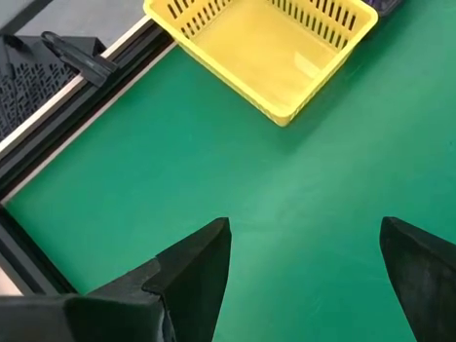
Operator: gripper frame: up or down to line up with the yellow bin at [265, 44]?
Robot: It's up in the gripper's frame.
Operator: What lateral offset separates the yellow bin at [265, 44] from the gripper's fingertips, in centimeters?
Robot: 2.0 centimeters to the left, approximately.
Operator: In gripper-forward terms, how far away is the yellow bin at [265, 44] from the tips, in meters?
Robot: About 0.211 meters, forward only.
